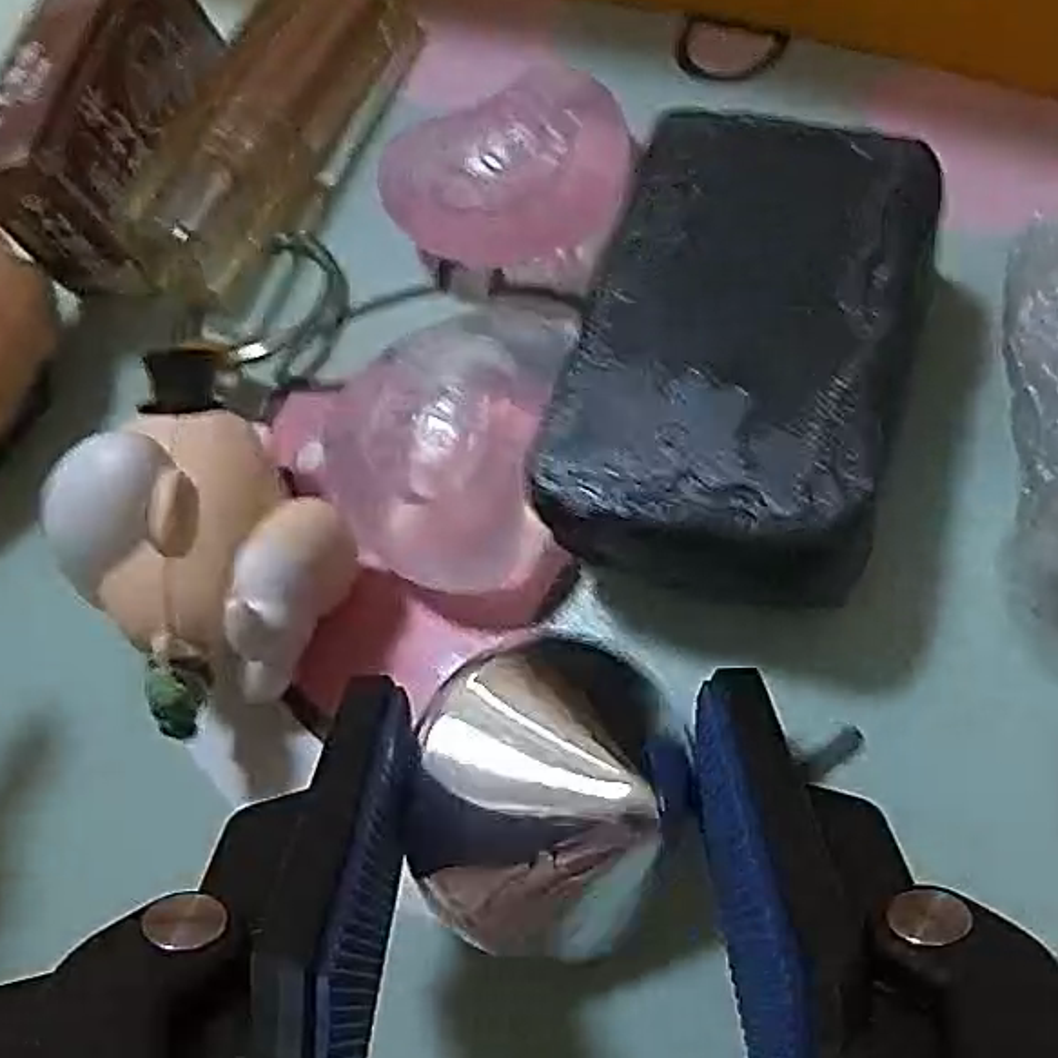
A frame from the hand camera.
Prompt: Which way must the camera pan, left or right, for the black pouch to arrive at the middle of the frame?
Response: right

Prompt: Compared with the spot now at the image centre, does the black pouch slip out of the picture later or earlier when the camera turns left?
Response: earlier

